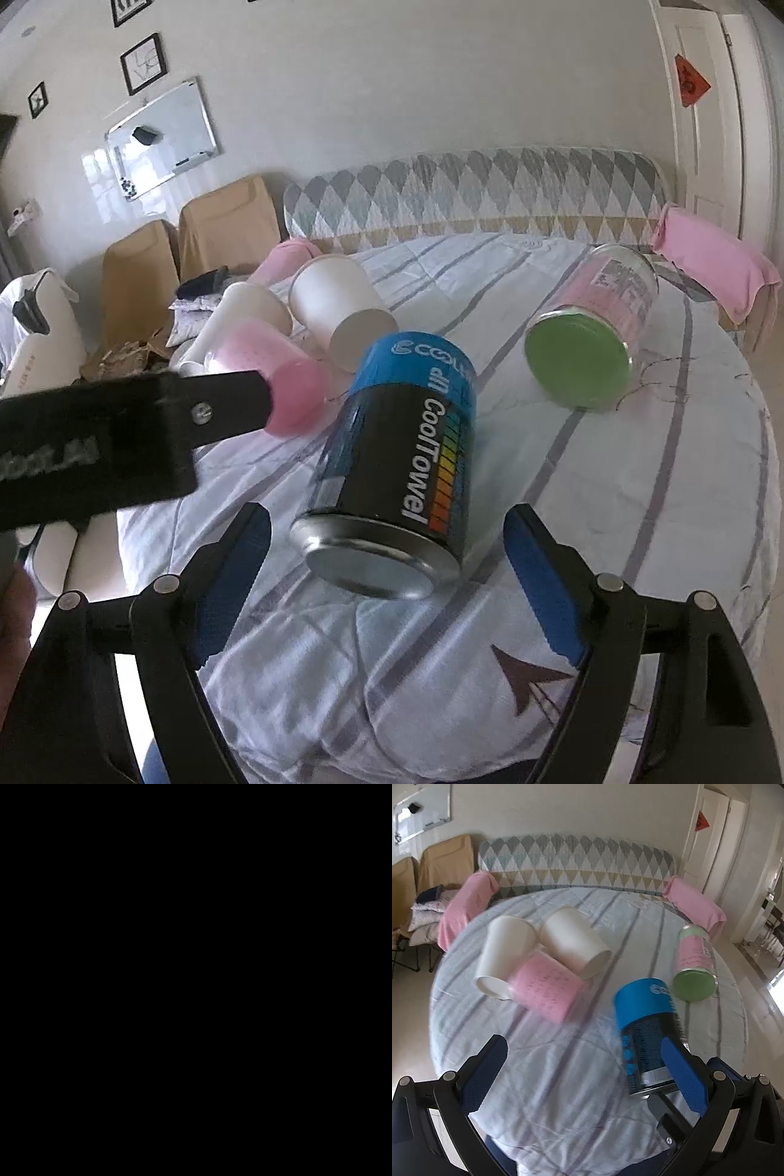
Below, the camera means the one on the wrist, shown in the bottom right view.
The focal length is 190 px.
Prompt: Depth estimate for point (559, 987), please. Measure in cm. Round it.
Response: Relative to the camera, point (559, 987) sits at a depth of 17 centimeters.

Prompt: depth from camera for the green lid at pixel (694, 986)
Measure in cm. Round it.
Response: The depth of the green lid at pixel (694, 986) is 22 centimeters.

Prompt: Give me the range from the camera to the patterned sofa at pixel (575, 862). Measure in cm. Round it.
Response: The patterned sofa at pixel (575, 862) appears at a camera distance of 109 centimeters.

